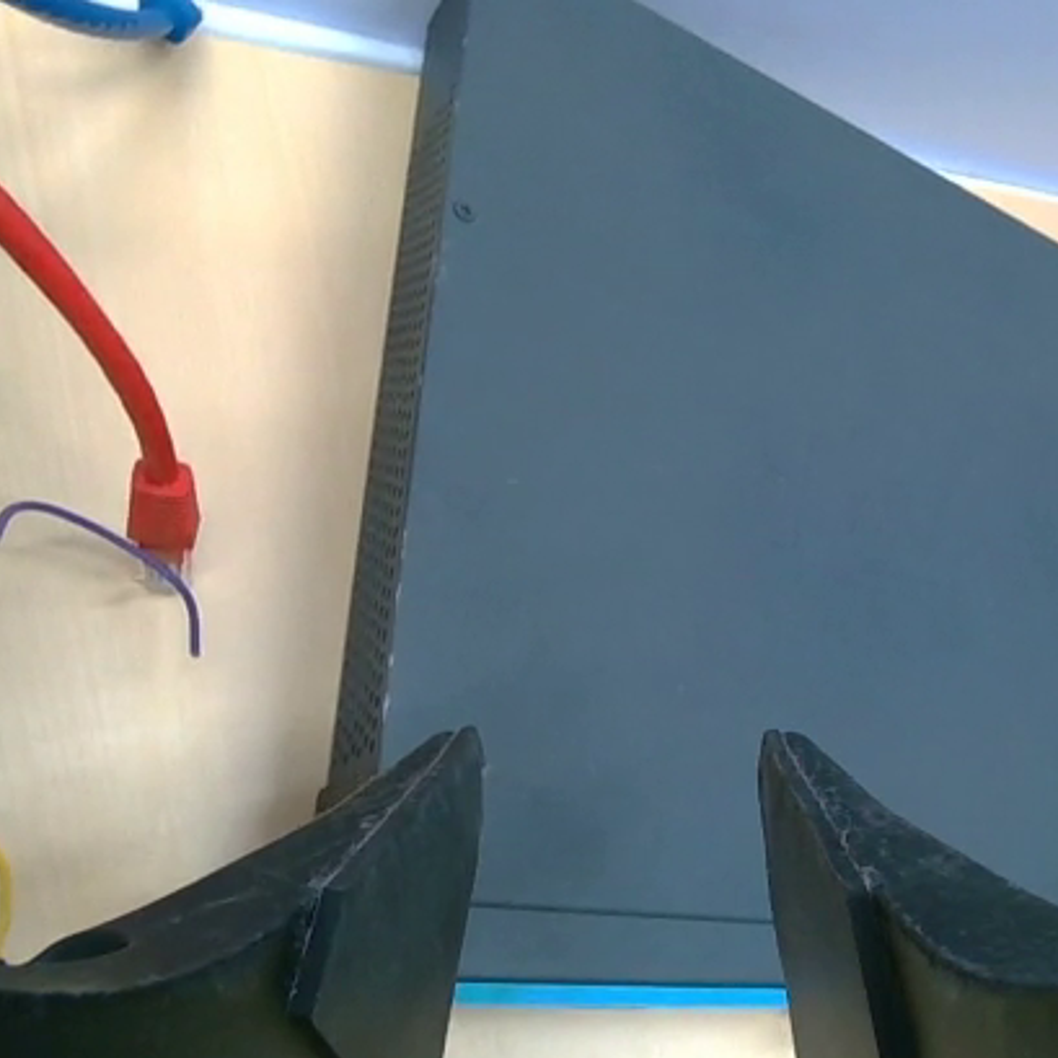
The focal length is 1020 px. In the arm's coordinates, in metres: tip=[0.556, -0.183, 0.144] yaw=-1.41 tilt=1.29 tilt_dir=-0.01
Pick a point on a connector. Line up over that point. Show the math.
Connector: at (166, 518)
Going straight down, the gripper lands at: (434, 825)
Offset right in the picture ≈ -0.060 m
Offset up in the picture ≈ 0.059 m
Picture right, in the arm's axes = (cos(yaw), sin(yaw)) = (cos(-1.41), sin(-1.41)) = (0.160, -0.987)
Picture up, in the arm's axes = (-sin(yaw), cos(yaw)) = (0.987, 0.160)
Move = offset right × picture right + offset up × picture up = -0.060 × (0.160, -0.987) + 0.059 × (0.987, 0.160) = (0.049, 0.069) m
Goal = tip + move = (0.556, -0.183) + (0.049, 0.069) = (0.605, -0.114) m
Length of the move = √(0.049² + 0.069²) = 0.085 m
Lined up before the move (within 0.02 m)? 0.085 ≥ 0.02, so no
